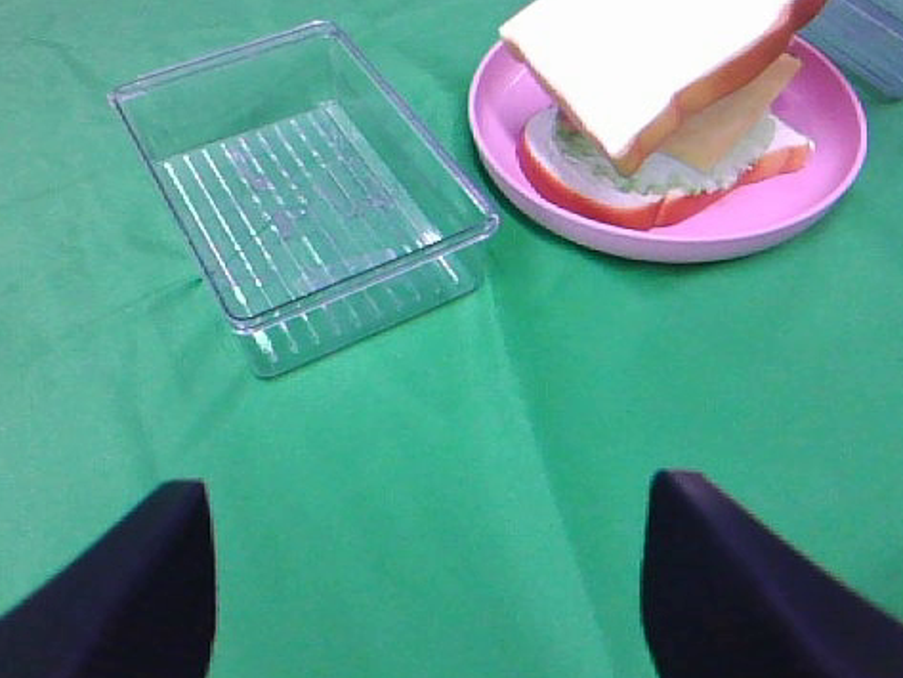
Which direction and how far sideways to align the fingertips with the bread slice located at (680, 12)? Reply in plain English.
Measured left/right from the fingertips, the bread slice located at (680, 12) sits 115 mm right.

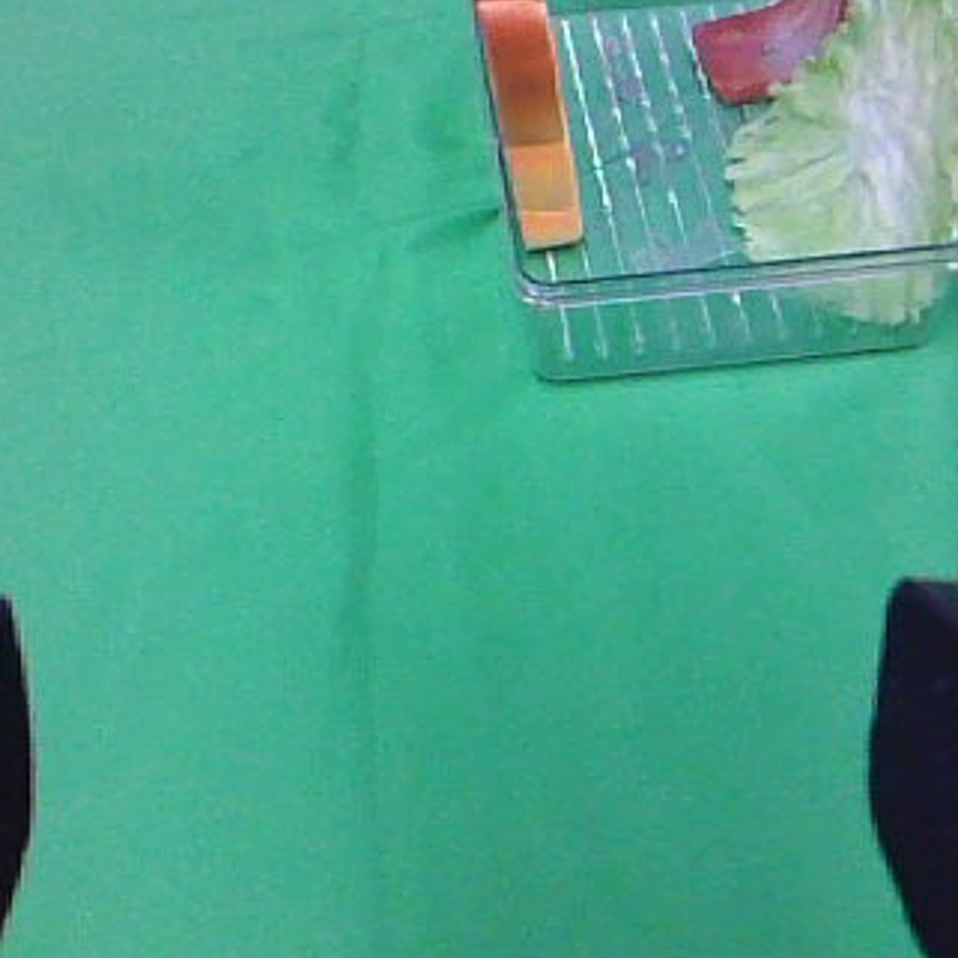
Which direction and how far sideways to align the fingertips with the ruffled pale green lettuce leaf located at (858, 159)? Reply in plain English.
Measured left/right from the fingertips, the ruffled pale green lettuce leaf located at (858, 159) sits 138 mm right.

